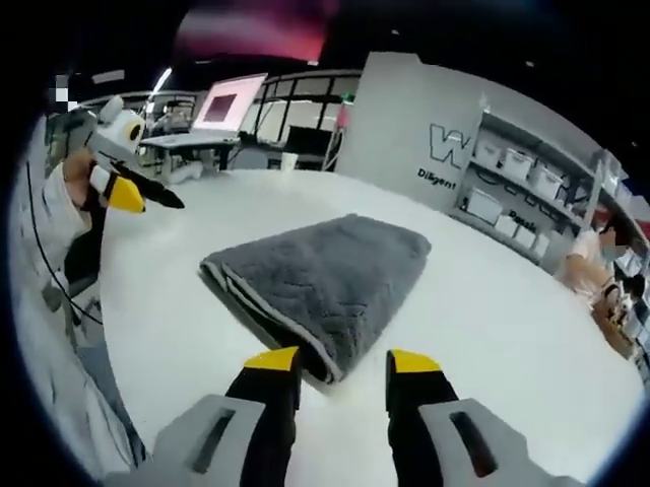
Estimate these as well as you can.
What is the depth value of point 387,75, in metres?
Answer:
2.16
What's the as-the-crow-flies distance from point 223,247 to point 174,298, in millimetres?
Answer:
117
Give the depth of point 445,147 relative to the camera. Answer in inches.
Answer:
87
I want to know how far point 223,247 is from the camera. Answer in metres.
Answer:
0.27
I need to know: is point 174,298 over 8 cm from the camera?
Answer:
Yes
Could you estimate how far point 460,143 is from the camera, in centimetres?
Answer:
209
